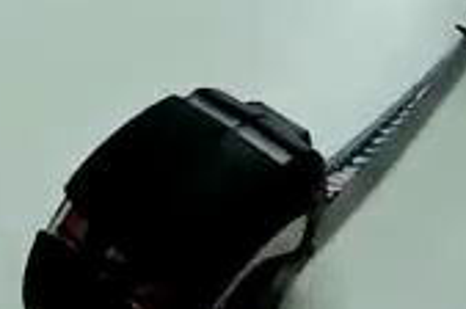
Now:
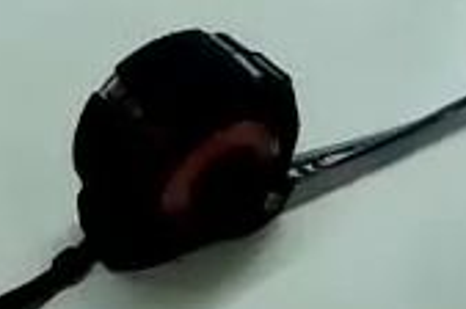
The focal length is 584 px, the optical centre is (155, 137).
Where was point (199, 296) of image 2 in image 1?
out of view
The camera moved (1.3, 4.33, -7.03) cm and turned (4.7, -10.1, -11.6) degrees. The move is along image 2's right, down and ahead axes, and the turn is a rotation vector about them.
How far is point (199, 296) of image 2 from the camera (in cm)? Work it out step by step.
In image 1: out of view, so can't triangulate
Depth by eye ≈ 22.1 cm
